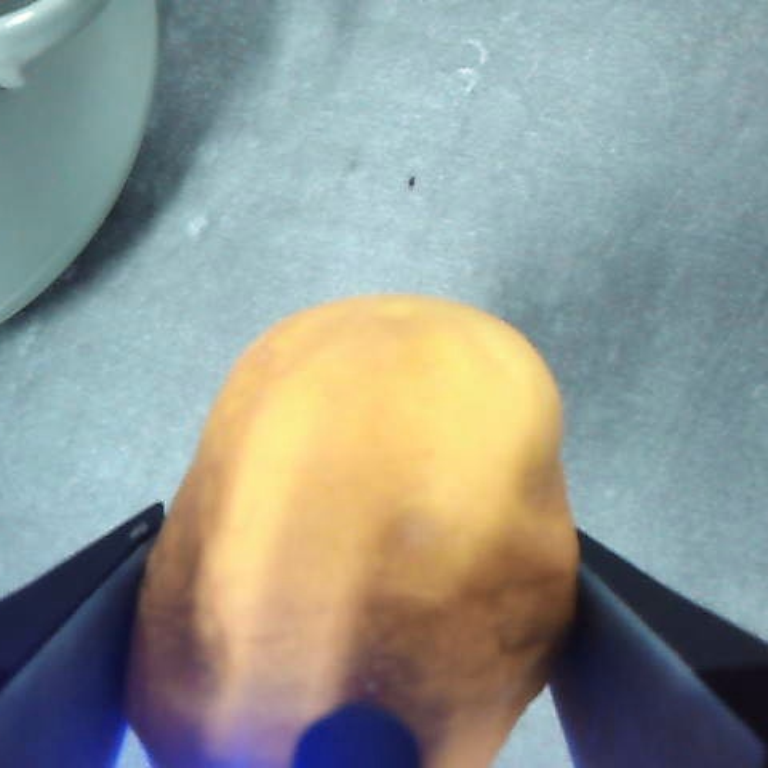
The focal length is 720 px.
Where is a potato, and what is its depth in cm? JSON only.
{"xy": [364, 514], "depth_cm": 8.3}
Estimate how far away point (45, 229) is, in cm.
24.1
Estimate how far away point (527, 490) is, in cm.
9.2
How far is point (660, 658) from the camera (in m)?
0.083
